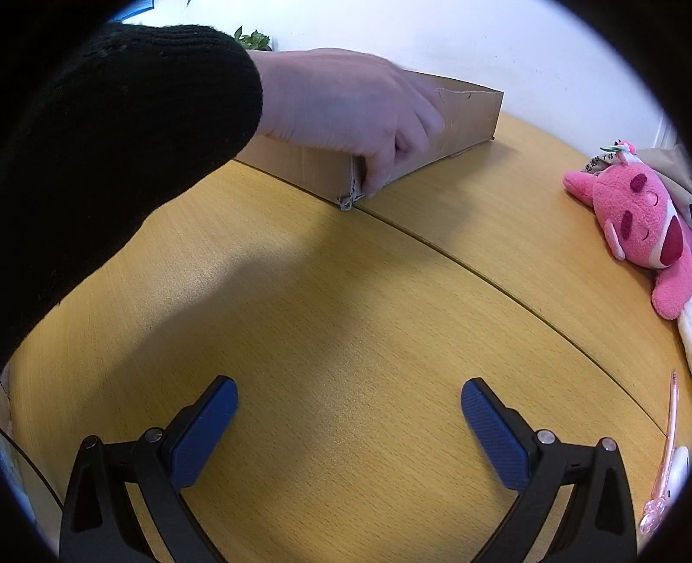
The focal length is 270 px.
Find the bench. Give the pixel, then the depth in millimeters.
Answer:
(347, 323), 146 millimeters

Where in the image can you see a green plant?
(253, 41)

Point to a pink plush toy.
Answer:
[641, 220]

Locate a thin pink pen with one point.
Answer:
(667,455)

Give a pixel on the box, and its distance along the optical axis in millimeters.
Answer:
(467, 111), 233 millimeters

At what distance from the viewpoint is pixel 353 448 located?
0.107 meters

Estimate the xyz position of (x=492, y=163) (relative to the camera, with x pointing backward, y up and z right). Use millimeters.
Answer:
(-282, 179, 193)

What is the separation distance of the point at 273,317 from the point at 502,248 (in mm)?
177

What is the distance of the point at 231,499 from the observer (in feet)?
0.293

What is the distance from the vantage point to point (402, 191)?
0.740 ft

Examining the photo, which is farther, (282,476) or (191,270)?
(191,270)

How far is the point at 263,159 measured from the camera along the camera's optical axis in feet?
0.777

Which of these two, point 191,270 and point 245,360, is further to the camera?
point 191,270

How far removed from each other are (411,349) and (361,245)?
82mm

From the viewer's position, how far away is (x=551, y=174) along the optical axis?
29.3 cm

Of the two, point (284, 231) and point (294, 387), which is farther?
point (284, 231)

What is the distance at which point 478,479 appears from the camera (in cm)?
9.3

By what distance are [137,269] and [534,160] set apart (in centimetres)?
55.9

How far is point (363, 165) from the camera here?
173mm

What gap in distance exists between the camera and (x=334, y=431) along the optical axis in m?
0.112

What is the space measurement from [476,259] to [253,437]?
18.0cm

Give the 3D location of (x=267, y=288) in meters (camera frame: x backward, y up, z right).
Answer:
(-0.163, 0.006, -0.051)
